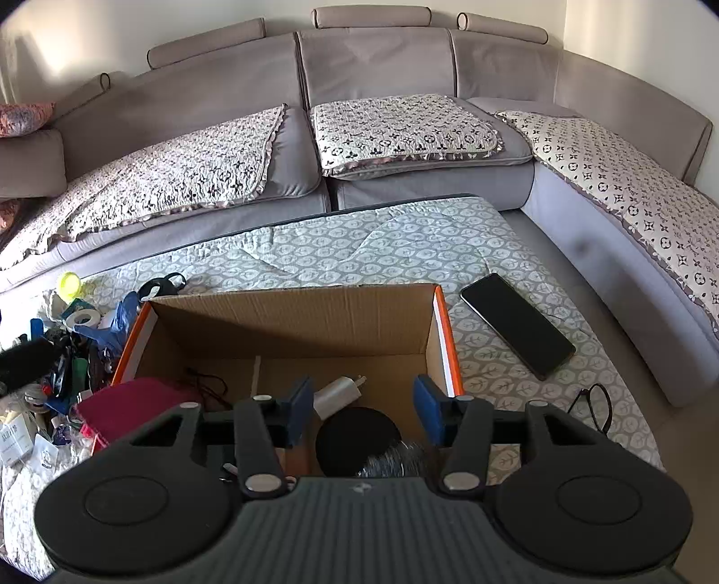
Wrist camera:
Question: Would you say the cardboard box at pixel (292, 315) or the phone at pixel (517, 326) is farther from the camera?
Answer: The phone

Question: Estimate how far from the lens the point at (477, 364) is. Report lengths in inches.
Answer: 11.7 inches

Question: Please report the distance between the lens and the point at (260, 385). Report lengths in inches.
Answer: 11.1 inches

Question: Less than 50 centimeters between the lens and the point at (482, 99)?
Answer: No

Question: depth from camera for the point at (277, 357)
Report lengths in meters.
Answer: 0.299 meters

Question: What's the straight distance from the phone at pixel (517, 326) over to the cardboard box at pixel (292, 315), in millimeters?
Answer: 220 millimeters

